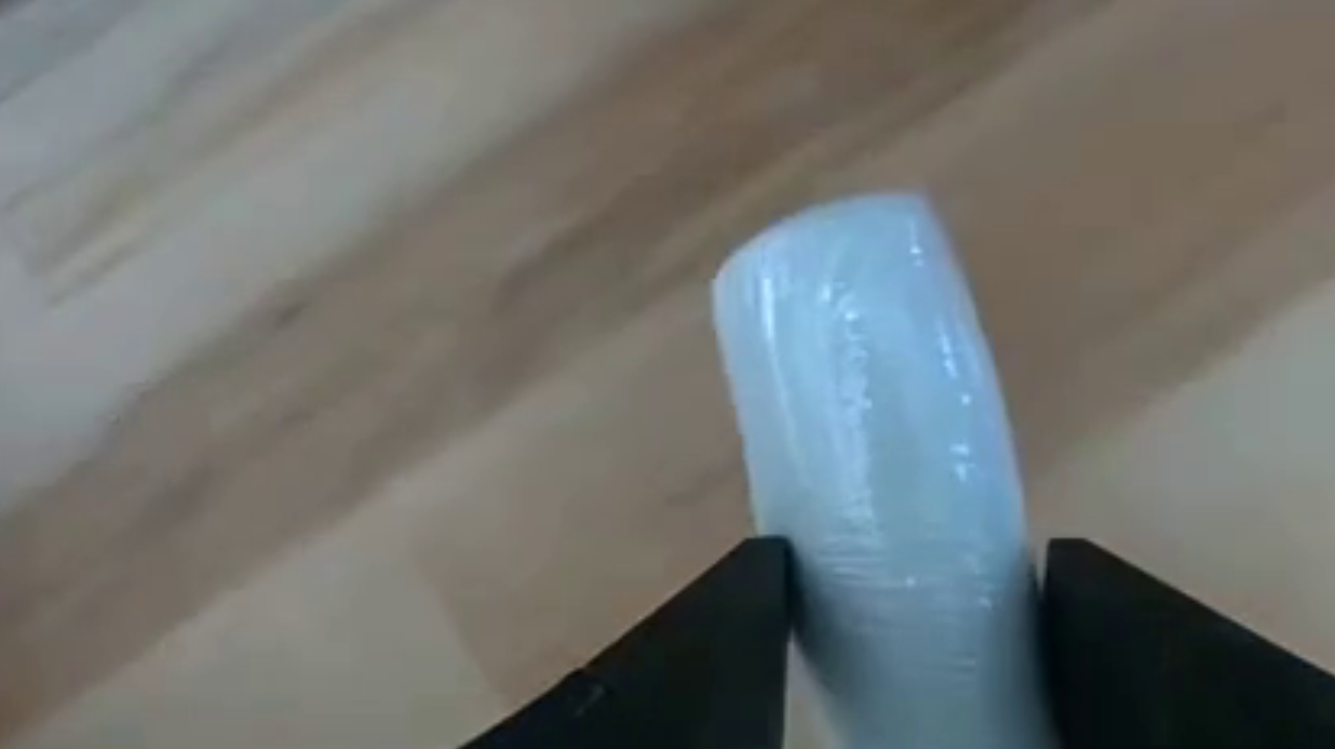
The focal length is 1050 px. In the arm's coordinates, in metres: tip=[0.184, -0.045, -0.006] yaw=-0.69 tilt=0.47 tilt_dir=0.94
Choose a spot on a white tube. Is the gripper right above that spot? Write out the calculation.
White tube: pixel (879, 413)
Going straight down, the gripper lands at: (924, 587)
Offset right in the image ≈ -0.005 m
Offset up in the image ≈ 0.018 m
Image right, in the arm's axes = (cos(yaw), sin(yaw)) = (cos(-0.69), sin(-0.69)) = (0.771, -0.637)
Image up, in the arm's axes = (-sin(yaw), cos(yaw)) = (0.637, 0.771)
Move = offset right × image right + offset up × image up = -0.005 × (0.771, -0.637) + 0.018 × (0.637, 0.771) = (0.008, 0.017) m
Target = tip + move = (0.184, -0.045) + (0.008, 0.017) = (0.192, -0.028) m
Distance to move = √(0.008² + 0.017²) = 0.019 m
Lined up (within 0.02 m)? 0.019 < 0.02, so yes
